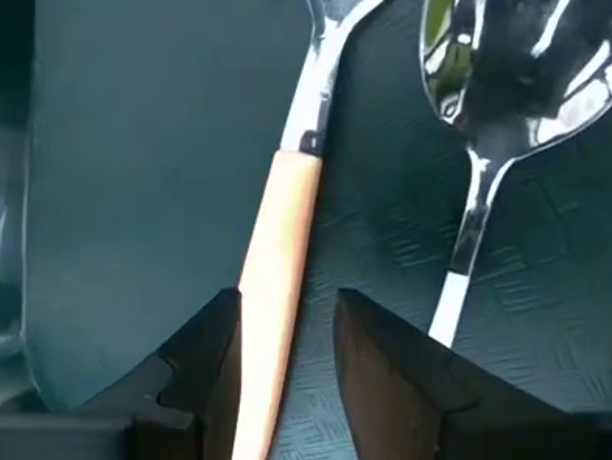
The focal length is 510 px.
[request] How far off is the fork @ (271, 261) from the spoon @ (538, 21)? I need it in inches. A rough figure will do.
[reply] 3 in
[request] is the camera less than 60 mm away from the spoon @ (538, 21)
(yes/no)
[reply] no
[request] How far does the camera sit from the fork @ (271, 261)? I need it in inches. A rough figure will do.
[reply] 5 in
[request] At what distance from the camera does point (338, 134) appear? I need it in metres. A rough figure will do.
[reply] 0.11 m
